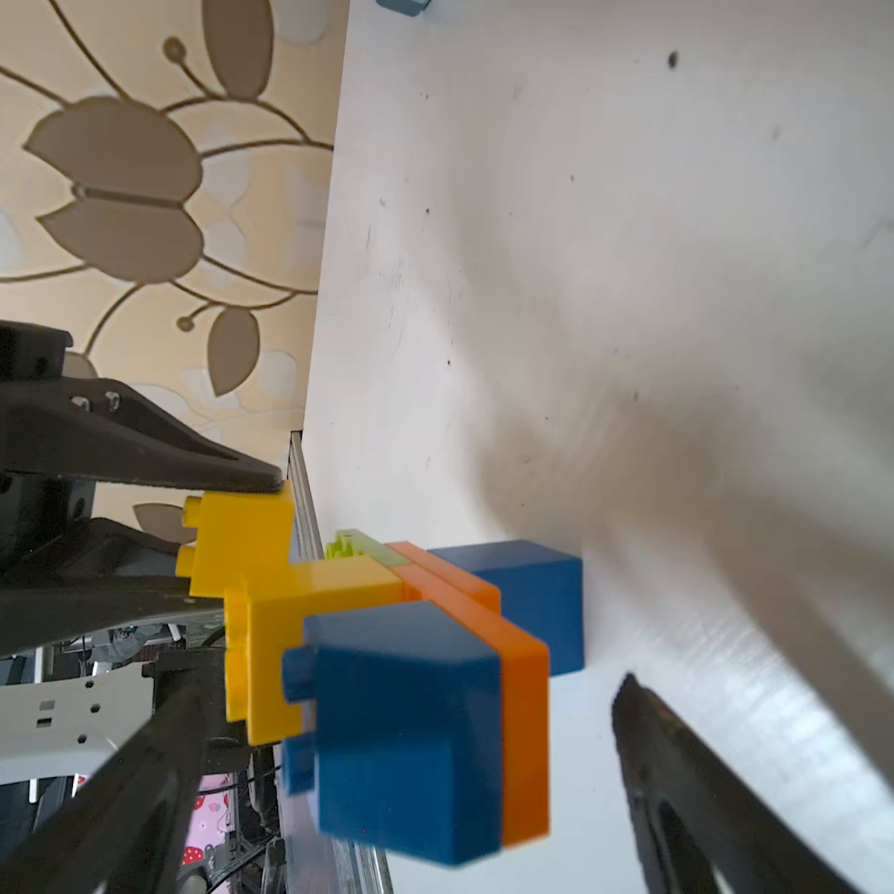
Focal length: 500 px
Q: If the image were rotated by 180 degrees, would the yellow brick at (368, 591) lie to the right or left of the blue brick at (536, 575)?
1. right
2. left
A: 1. right
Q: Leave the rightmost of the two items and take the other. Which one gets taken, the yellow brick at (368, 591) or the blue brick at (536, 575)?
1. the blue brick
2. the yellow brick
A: 2. the yellow brick
